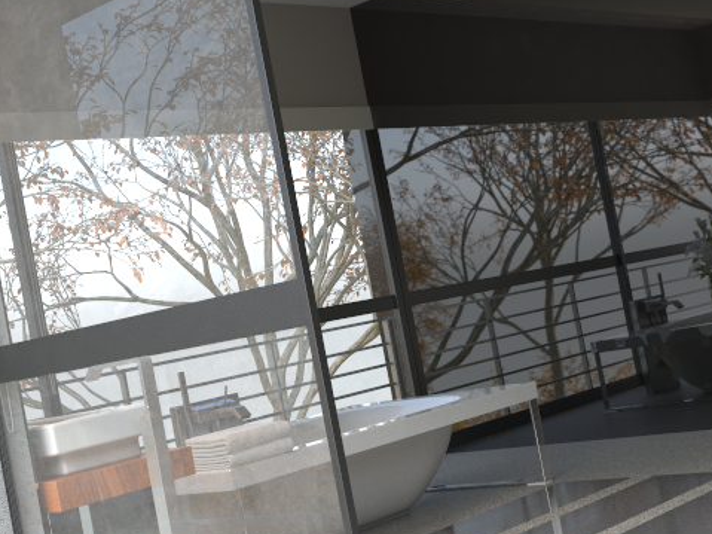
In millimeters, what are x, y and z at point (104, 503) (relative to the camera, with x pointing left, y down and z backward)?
(425, 403, -2310)

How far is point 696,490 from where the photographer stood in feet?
17.8

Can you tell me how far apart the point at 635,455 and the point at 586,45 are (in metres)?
2.37

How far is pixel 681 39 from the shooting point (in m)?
7.03

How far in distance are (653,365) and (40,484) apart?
529 centimetres

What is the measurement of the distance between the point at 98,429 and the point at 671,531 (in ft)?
9.32

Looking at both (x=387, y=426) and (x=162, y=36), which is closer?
(x=162, y=36)

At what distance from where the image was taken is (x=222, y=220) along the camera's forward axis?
1242cm

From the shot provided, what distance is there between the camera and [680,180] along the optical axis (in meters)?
7.13

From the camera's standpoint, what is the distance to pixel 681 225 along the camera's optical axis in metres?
7.15

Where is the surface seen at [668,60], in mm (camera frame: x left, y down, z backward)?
(-1711, -1136, -7100)

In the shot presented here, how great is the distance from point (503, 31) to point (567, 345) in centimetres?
193

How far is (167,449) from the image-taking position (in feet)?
7.17

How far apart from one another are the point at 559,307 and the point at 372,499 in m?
2.24

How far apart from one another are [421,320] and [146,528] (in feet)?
21.4

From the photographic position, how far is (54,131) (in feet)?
14.3

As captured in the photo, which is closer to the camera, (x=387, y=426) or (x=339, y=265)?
(x=387, y=426)

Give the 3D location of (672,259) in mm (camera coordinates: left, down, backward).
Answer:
(-1762, -41, -7214)

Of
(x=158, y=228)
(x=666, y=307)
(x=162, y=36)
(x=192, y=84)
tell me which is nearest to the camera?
(x=192, y=84)

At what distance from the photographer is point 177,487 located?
76.1 inches

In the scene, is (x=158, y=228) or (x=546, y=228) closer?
(x=158, y=228)

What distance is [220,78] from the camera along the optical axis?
3.96 meters

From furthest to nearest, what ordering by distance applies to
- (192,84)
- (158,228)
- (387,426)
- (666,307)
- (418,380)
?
1. (418,380)
2. (666,307)
3. (387,426)
4. (158,228)
5. (192,84)
